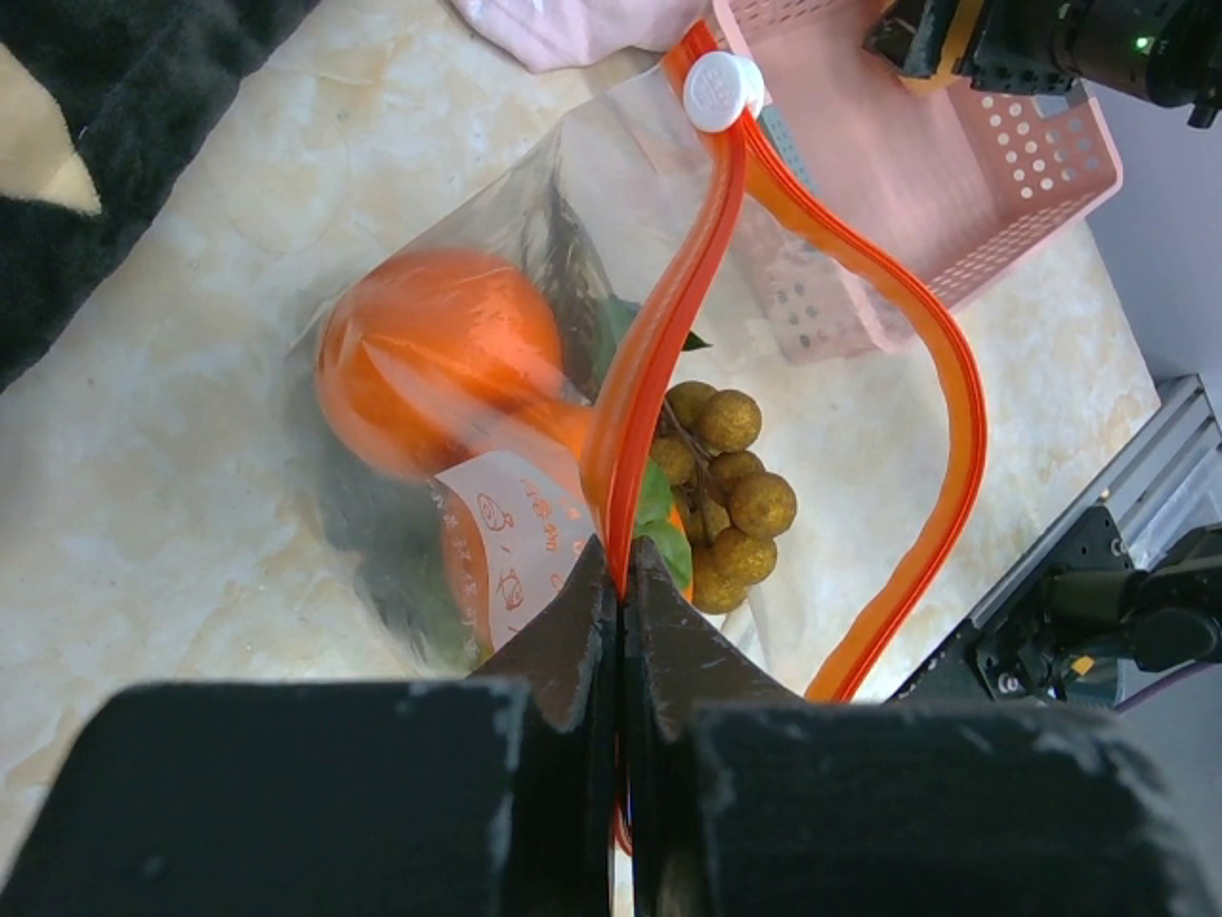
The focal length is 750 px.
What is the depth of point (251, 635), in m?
0.314
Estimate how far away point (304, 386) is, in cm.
33.4
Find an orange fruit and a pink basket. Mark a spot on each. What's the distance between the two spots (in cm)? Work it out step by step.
Orange fruit: pixel (443, 339), depth ~ 19.9 cm
Pink basket: pixel (957, 176), depth ~ 55.9 cm
Gap in the image plane ~ 35.2 cm
Depth gap = 55.9 - 19.9 = 36.0 cm
Distance = sqrt(gap in the image plane**2 + depth gap**2) = sqrt(35.2**2 + 36.0**2) = 50.3 cm
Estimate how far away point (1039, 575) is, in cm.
55.2
